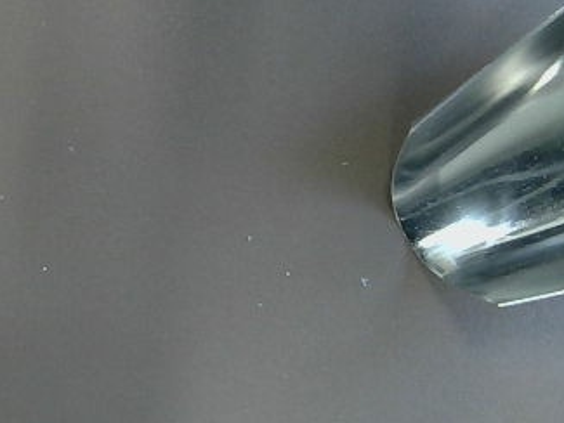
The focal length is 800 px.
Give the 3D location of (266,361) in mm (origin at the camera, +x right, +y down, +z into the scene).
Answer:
(-6, 55, 293)

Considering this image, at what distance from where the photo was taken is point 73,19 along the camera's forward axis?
0.29 m

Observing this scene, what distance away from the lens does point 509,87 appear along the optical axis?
0.28m

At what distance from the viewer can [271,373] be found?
293 millimetres

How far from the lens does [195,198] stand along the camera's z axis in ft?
0.96

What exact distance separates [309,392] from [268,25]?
13.6cm

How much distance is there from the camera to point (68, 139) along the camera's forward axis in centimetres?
28.9

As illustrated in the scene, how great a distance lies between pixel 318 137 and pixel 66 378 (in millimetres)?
128

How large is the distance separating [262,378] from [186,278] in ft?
0.15

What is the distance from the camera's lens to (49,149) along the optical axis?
0.29 metres

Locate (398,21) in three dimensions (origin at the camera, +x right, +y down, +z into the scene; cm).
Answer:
(4.2, -7.0, 30.2)

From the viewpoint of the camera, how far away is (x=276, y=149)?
11.66 inches

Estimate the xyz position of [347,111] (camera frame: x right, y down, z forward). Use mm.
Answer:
(24, -37, 299)

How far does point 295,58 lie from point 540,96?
0.09 m

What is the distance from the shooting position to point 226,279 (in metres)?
0.29

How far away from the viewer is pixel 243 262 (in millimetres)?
294

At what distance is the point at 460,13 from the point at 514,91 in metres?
0.04

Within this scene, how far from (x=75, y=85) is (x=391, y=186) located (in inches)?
4.74
